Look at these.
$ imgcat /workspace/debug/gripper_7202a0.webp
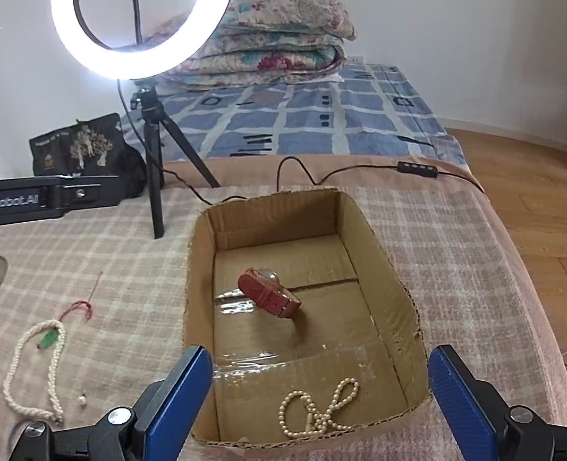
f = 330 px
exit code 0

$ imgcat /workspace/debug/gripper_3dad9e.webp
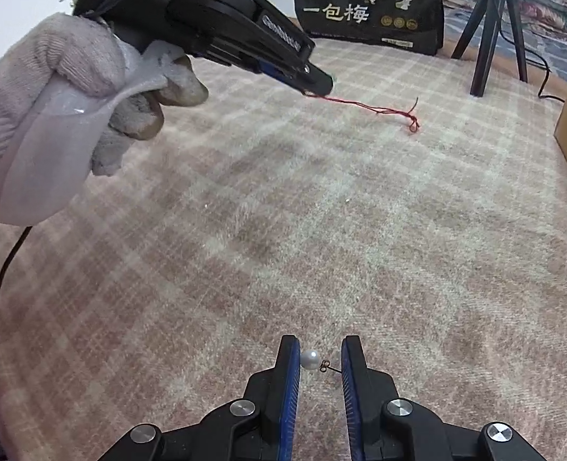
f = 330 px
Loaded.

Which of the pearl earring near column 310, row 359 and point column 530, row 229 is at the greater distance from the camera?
Out of the pearl earring near column 310, row 359 and point column 530, row 229, the one further from the camera is point column 530, row 229.

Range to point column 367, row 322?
Point column 367, row 322 sits 15.3 cm from the camera.

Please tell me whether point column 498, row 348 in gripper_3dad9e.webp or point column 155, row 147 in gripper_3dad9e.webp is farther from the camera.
For point column 498, row 348 in gripper_3dad9e.webp versus point column 155, row 147 in gripper_3dad9e.webp, the deeper object is point column 155, row 147 in gripper_3dad9e.webp.

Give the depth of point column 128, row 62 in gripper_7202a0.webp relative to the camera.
The depth of point column 128, row 62 in gripper_7202a0.webp is 34.1 cm.

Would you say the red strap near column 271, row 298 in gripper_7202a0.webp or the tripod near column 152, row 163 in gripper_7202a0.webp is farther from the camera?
As for the red strap near column 271, row 298 in gripper_7202a0.webp and the tripod near column 152, row 163 in gripper_7202a0.webp, the farther away is the tripod.

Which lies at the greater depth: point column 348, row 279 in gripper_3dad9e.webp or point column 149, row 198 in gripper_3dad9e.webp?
Looking at point column 348, row 279 in gripper_3dad9e.webp and point column 149, row 198 in gripper_3dad9e.webp, the one further back is point column 149, row 198 in gripper_3dad9e.webp.

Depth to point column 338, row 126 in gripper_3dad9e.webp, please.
The distance between the lens and point column 338, row 126 in gripper_3dad9e.webp is 27.3 cm.

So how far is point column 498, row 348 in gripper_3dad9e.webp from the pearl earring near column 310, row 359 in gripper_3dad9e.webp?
The distance from point column 498, row 348 in gripper_3dad9e.webp to the pearl earring near column 310, row 359 in gripper_3dad9e.webp is 9.5 cm.

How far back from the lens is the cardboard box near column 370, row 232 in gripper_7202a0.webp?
The distance from the camera to the cardboard box near column 370, row 232 in gripper_7202a0.webp is 30.8 cm.

